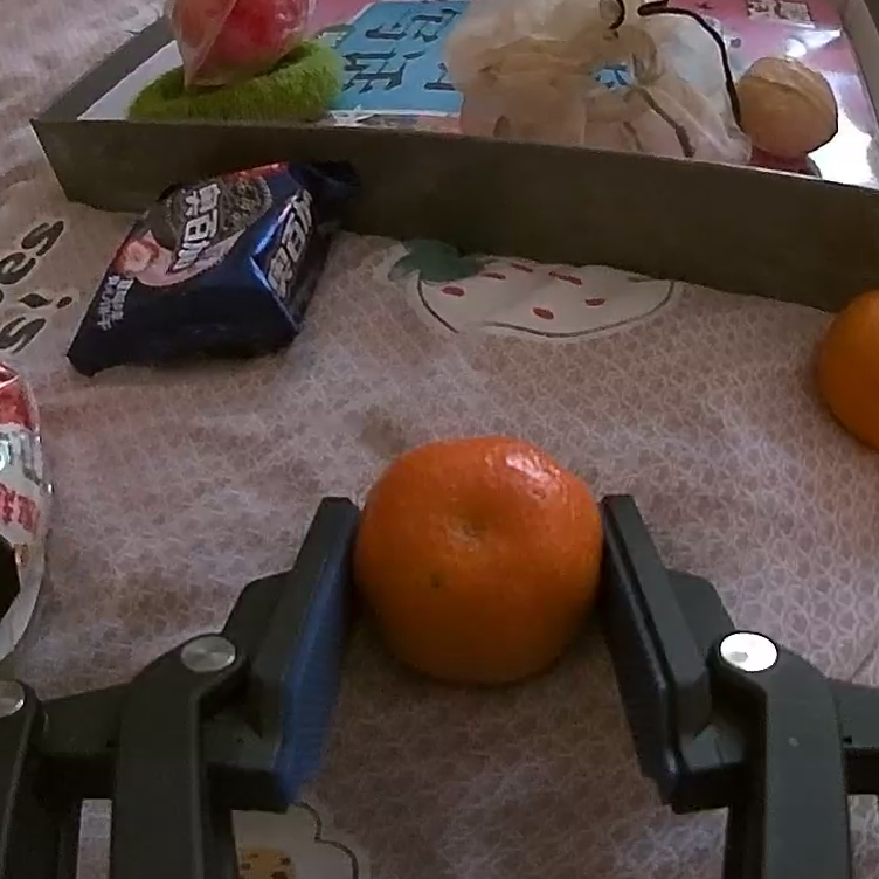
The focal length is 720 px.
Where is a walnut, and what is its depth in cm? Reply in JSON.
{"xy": [787, 101], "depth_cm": 19.1}
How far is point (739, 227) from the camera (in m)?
0.167
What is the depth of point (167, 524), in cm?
13.5
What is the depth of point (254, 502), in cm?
13.8
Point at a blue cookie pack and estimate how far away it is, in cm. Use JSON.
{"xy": [220, 276], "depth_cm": 15.9}
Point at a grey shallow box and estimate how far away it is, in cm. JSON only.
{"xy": [606, 206], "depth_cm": 17.5}
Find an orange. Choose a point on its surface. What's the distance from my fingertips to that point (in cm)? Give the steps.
Where the fingertips would meet: pixel (486, 531), depth ≈ 12.9 cm
Orange: pixel (477, 556), depth ≈ 9.8 cm
Forward = object depth - fingertip depth = 9.8 - 12.9 = -3.1 cm
Right of the fingertips ≈ -0.2 cm
Down from the fingertips ≈ -0.5 cm
Distance = √(forward² + right² + down²) = √((-3.1)² + (-0.2)² + (-0.5)²) = 3.1 cm
